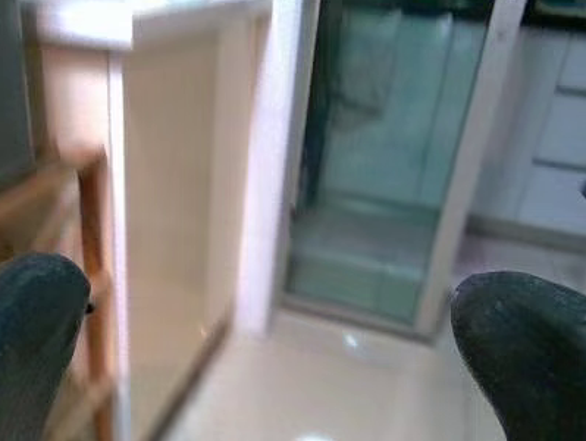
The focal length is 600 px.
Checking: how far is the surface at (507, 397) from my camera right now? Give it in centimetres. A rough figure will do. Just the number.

9

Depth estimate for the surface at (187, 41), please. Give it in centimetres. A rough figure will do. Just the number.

85

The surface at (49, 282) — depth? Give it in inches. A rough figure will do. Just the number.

3

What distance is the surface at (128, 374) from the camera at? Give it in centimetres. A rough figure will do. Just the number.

88

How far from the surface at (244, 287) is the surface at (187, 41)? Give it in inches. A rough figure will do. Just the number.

27

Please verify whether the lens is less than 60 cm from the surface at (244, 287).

no

